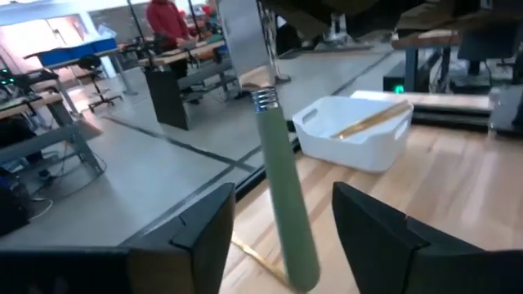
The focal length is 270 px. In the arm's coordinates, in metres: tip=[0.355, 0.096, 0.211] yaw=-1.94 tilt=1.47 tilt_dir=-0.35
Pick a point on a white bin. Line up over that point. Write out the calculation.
White bin: pixel (368, 151)
Going straight down, the gripper lands: below the picture
Offset right in the picture ≈ 0.137 m
Offset up in the picture ≈ 0.307 m
Picture right, in the arm's axes = (cos(yaw), sin(yaw)) = (cos(-1.94), sin(-1.94)) = (-0.361, -0.933)
Picture up, in the arm's axes = (-sin(yaw), cos(yaw)) = (0.933, -0.361)
Move = offset right × picture right + offset up × picture up = 0.137 × (-0.361, -0.933) + 0.307 × (0.933, -0.361) = (0.237, -0.239) m
Goal = tip + move = (0.355, 0.096) + (0.237, -0.239) = (0.592, -0.143) m
Distance to move = √(0.237² + (-0.239)²) = 0.337 m
Lined up before the move (within 0.02 m)? 0.337 ≥ 0.02, so no
